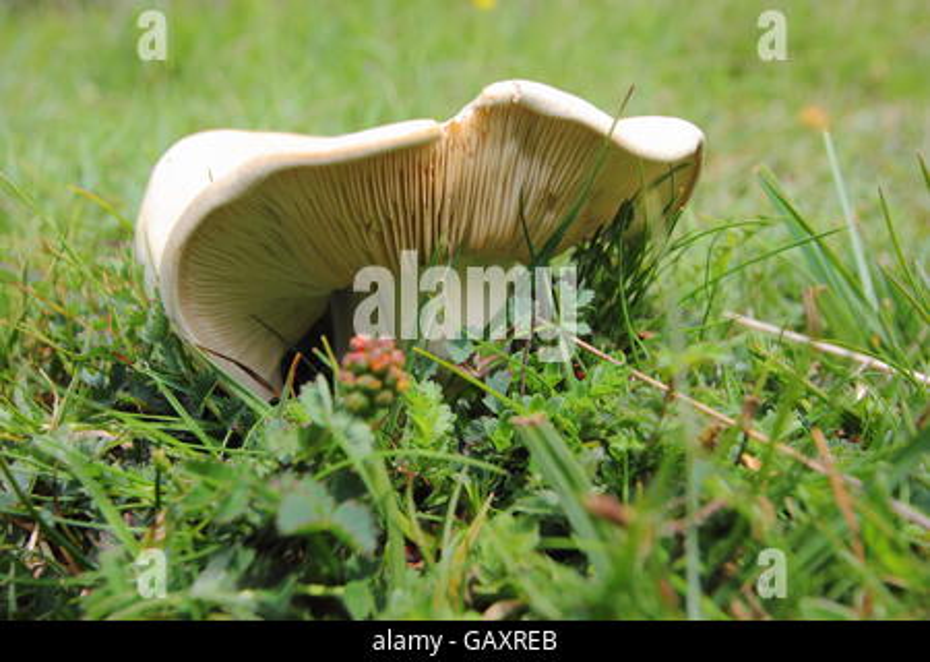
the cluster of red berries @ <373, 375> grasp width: 11 mm
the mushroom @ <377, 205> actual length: 101 mm
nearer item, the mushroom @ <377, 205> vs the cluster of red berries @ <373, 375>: the cluster of red berries
